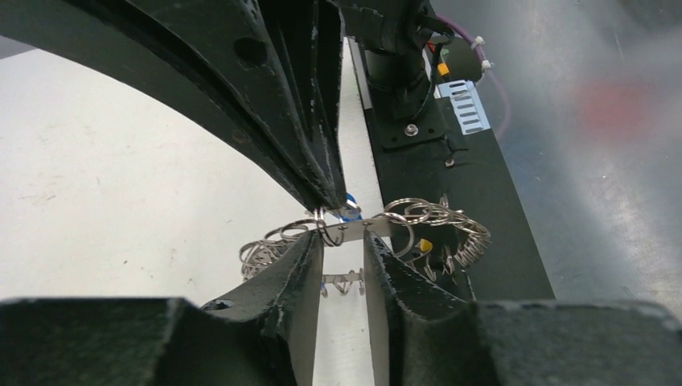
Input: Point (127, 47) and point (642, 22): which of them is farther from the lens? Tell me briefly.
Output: Looks like point (642, 22).
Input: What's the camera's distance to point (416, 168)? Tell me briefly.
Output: 14.4 inches, roughly.
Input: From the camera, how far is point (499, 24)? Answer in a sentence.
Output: It's about 16.5 inches away.
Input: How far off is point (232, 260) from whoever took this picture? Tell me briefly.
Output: Roughly 14.2 inches.
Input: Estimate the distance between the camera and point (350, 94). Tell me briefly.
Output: Depth: 16.4 inches.
